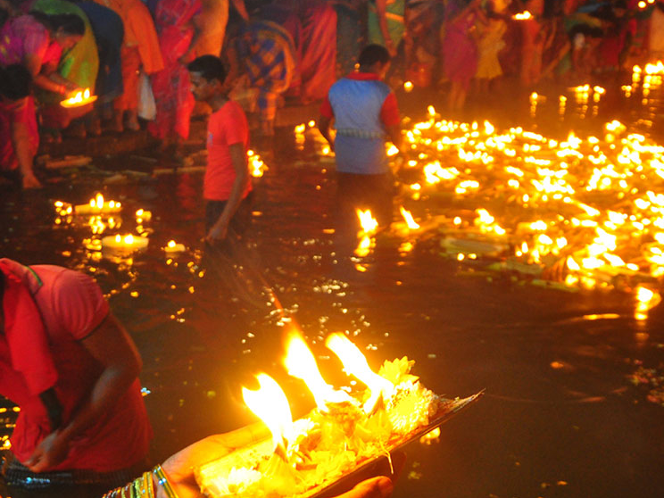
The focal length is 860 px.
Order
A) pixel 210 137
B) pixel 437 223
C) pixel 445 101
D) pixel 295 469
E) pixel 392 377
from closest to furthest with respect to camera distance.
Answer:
1. pixel 295 469
2. pixel 392 377
3. pixel 210 137
4. pixel 437 223
5. pixel 445 101

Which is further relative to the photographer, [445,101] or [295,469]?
[445,101]

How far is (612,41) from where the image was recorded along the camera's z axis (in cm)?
1901

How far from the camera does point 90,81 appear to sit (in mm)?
10296

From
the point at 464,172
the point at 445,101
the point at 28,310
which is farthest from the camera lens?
the point at 445,101

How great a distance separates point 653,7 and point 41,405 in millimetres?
20215

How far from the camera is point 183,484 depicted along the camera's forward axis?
2.08m

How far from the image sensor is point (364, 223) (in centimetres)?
835

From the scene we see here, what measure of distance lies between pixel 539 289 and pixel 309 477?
5.26 m

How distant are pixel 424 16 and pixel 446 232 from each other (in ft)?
29.1

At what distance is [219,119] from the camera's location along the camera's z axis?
6.91 m

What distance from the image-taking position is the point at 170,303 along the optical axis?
21.0ft

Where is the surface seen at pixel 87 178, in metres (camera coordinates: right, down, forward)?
(-2.92, -0.85, 10.15)

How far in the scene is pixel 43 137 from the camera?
10431 mm

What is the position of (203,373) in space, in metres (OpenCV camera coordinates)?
(-0.80, 0.78, 5.31)

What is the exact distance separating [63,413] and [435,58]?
45.5 ft

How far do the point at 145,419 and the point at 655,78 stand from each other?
1919cm

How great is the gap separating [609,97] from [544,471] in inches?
580

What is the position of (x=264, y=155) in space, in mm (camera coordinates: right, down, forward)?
(-938, -1291, 11932)

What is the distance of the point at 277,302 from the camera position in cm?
652

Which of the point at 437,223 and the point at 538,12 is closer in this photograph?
the point at 437,223

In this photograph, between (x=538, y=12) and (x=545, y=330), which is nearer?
(x=545, y=330)

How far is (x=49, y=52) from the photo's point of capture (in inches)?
382
